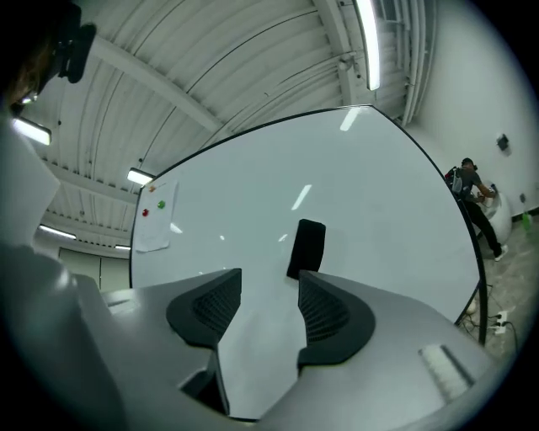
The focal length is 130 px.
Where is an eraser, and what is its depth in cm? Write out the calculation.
Pixel: (308, 249)
Edges: (293, 247), (323, 254)
Size in pixels = √((323 − 293)² + (254 − 247)²) = 31 px
Actual size ≈ 5.3 cm
Depth = focal length × actual size / size in pixels = 130 × 5.3 / 31 = 22.2 cm
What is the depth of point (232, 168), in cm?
34.5
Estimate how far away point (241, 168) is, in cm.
33.8
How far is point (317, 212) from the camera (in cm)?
25.0
